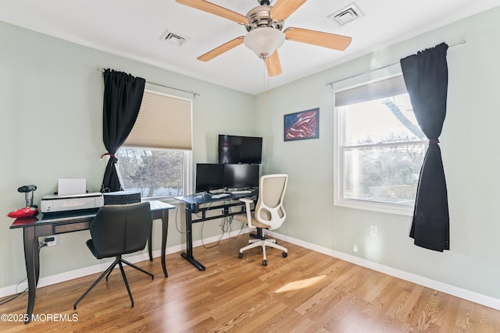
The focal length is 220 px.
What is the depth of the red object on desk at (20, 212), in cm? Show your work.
Edges: (7, 215), (38, 211)
Actual span ≈ 26.8 cm
Span in the image = √((38 - 7)² + (215 - 211)²) = 31 px
Depth = focal length × actual span / span in the image = 220 × 26.8 / 31 = 190.2 cm
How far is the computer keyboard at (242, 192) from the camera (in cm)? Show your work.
Edges: (229, 192), (252, 191)
Actual span ≈ 36.7 cm
Span in the image = √((252 - 229)² + (192 - 191)²) = 23 px
Depth = focal length × actual span / span in the image = 220 × 36.7 / 23 = 351.0 cm
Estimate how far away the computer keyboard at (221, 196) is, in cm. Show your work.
Edges: (211, 197), (230, 194)
Actual span ≈ 27.0 cm
Span in the image = √((230 - 211)² + (197 - 194)²) = 19 px
Depth = focal length × actual span / span in the image = 220 × 27.0 / 19 = 312.6 cm
